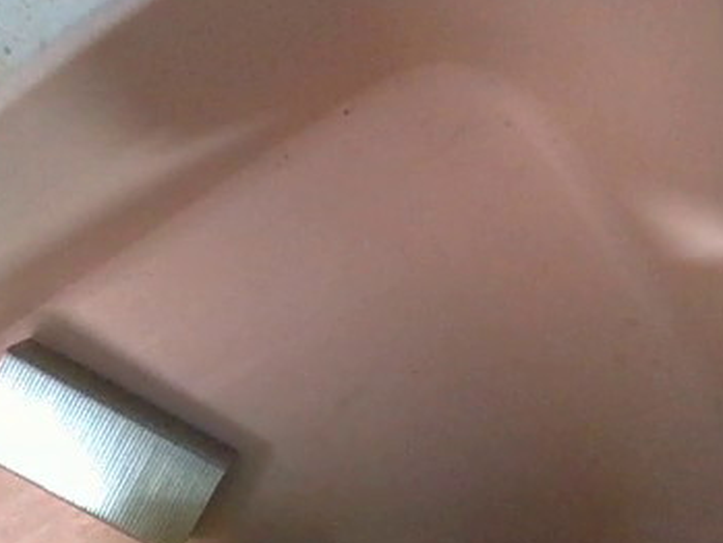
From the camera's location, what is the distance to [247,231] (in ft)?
0.284

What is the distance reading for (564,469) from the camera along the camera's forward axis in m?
0.090

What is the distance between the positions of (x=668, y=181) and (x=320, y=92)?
3.8cm

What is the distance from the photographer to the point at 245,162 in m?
0.086

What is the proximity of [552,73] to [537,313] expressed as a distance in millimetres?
25

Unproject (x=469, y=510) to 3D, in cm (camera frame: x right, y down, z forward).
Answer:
(1.2, 2.7, 9.0)

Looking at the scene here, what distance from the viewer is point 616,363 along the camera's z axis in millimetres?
88

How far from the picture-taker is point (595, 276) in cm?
8.7

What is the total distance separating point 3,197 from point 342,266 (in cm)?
3.8

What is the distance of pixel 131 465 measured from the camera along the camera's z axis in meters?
0.086

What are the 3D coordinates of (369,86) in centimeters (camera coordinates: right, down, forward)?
(0.1, -1.9, 8.5)

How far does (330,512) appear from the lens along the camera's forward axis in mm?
90

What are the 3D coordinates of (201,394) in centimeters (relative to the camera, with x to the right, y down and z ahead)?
(-1.8, 1.4, 8.9)

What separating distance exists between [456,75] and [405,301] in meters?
0.024

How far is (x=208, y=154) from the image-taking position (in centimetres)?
8.6

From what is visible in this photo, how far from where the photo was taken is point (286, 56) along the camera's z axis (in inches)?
3.35

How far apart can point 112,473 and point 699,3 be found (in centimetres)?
7.8
